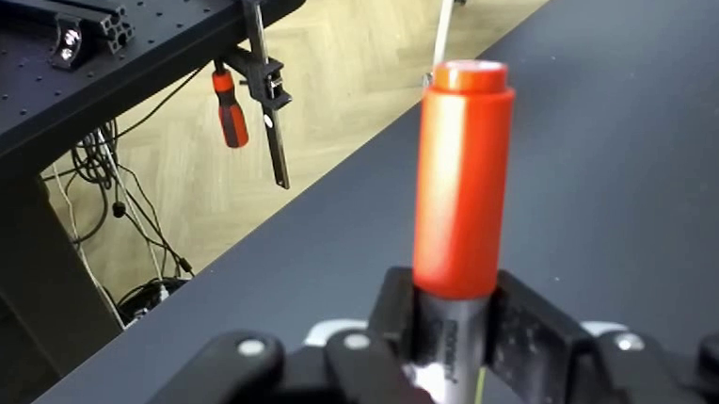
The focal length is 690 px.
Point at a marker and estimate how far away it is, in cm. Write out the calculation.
Pixel: (468, 97)
Endpoints: (414, 248), (498, 256)
Size in the image = √((498 − 414)² + (256 − 248)²) = 84 px
Real size ≈ 1.8 cm
Distance = focal length × real size / size in the image = 690 × 1.8 / 84 = 14.8 cm
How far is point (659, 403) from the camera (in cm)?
10.1
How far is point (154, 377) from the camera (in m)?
0.43
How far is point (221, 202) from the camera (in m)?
1.61
